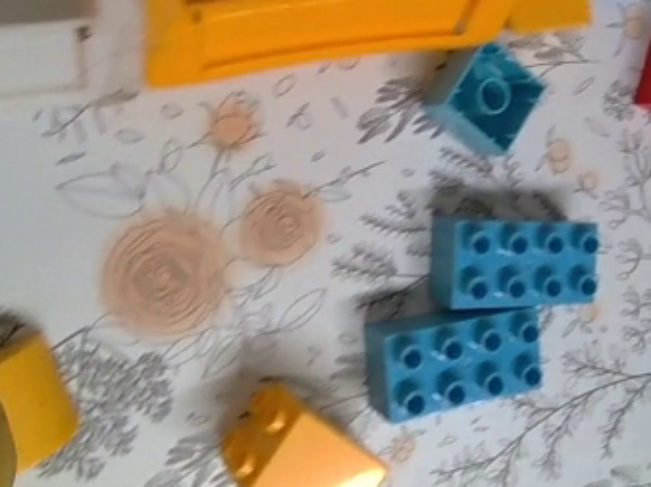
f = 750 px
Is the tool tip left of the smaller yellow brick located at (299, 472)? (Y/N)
N.
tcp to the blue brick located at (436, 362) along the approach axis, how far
Something like 13.5 centimeters.
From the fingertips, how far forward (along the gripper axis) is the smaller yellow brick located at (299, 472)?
Approx. 9.5 centimeters.
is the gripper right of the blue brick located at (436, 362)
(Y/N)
N.
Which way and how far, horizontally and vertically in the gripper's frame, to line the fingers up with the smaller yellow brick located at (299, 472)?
It's 2.4 centimeters to the left and 12.0 centimeters down in the gripper's frame.
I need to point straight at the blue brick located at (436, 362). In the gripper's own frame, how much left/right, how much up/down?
To line the gripper up with the blue brick located at (436, 362) in its own frame, it should move 2.1 centimeters to the right and 11.2 centimeters down.
